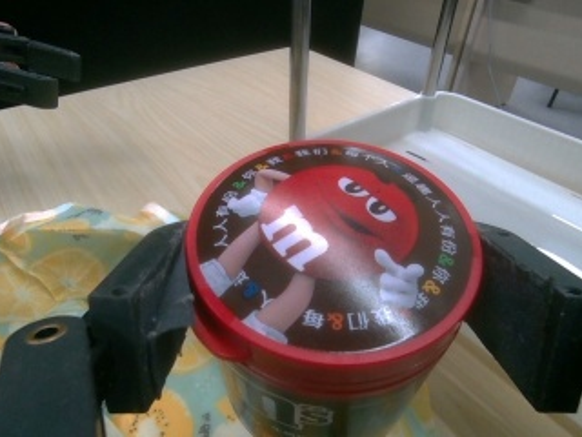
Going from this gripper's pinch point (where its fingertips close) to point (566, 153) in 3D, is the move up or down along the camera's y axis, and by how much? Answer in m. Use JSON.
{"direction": "up", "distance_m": 0.059}

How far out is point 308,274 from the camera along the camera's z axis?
7.8cm

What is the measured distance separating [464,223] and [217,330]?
0.192 ft

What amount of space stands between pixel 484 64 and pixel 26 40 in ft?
6.117

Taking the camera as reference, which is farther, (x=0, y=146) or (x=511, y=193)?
(x=0, y=146)

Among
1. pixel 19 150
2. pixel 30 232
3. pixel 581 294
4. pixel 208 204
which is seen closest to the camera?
pixel 581 294

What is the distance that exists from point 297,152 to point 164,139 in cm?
38.0

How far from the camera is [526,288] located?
0.074m

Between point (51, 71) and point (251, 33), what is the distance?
2.965 feet

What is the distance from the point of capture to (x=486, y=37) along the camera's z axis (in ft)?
5.275

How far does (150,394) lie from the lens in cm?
7.0

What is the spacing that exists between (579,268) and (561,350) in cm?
24.0

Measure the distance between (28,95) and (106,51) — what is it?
0.669 metres

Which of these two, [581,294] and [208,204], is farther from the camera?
[208,204]

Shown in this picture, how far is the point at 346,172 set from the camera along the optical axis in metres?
0.100

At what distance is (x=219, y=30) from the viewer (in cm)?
106.4

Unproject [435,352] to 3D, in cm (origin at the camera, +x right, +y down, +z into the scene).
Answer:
(2.7, 2.5, 7.4)

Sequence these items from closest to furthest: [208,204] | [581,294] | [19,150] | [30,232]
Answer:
[581,294] → [208,204] → [30,232] → [19,150]

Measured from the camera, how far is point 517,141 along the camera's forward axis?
34.7 cm

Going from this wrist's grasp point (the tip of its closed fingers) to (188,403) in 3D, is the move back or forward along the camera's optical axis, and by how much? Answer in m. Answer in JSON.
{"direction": "forward", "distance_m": 0.100}

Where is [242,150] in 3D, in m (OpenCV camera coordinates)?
(-0.053, -0.075, 0.437)

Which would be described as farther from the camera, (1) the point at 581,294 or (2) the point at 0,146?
(2) the point at 0,146

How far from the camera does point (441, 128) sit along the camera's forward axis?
39.6 cm

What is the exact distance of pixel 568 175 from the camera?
12.79 inches

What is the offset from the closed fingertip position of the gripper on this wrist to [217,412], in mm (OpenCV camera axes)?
(-48, 97, 98)

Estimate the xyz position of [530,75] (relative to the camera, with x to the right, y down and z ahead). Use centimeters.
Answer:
(93.5, -55.9, 153.5)

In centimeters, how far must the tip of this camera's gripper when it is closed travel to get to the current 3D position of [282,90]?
49.3
